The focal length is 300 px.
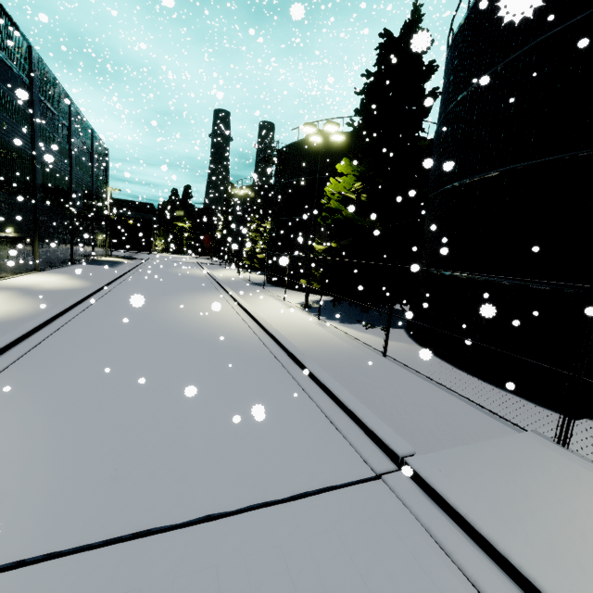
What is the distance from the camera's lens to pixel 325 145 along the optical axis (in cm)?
2256

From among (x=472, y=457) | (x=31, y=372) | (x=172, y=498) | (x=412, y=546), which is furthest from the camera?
(x=31, y=372)

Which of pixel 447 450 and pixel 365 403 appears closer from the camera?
pixel 447 450

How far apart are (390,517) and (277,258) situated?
24158 mm

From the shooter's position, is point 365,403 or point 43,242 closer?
point 365,403

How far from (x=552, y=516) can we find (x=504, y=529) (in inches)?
35.5

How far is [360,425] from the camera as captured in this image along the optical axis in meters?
5.66

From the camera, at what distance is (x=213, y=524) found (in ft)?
11.5

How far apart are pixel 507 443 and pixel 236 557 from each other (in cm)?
490

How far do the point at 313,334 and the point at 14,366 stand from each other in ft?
29.5

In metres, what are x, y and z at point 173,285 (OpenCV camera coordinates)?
(-9.20, -0.80, 22.22)

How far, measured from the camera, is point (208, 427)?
538 cm

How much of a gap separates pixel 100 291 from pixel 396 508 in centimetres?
1827

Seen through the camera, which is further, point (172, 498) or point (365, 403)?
point (365, 403)

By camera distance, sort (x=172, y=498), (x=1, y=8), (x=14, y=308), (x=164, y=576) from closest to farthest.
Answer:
(x=164, y=576)
(x=172, y=498)
(x=14, y=308)
(x=1, y=8)

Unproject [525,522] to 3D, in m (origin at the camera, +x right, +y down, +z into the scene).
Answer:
(2.83, 2.78, 3.66)

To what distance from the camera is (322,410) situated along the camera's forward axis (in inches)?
245

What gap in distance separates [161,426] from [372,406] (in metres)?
4.60

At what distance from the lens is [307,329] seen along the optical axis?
1276 cm

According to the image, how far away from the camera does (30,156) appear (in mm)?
20406

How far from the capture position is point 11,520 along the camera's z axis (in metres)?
3.34

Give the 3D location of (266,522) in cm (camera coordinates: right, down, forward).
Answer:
(-37, 275, 361)

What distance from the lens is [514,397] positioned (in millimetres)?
7664
